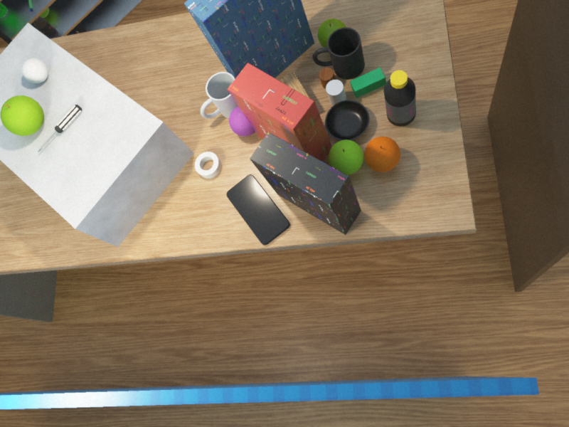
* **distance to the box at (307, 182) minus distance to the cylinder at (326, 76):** -23 centimeters
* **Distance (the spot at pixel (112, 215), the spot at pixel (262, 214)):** 30 centimeters
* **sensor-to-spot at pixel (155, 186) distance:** 115 centimeters
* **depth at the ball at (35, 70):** 111 centimeters
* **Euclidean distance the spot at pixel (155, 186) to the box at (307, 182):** 40 centimeters
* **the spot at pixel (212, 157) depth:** 116 centimeters
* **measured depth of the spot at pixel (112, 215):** 110 centimeters
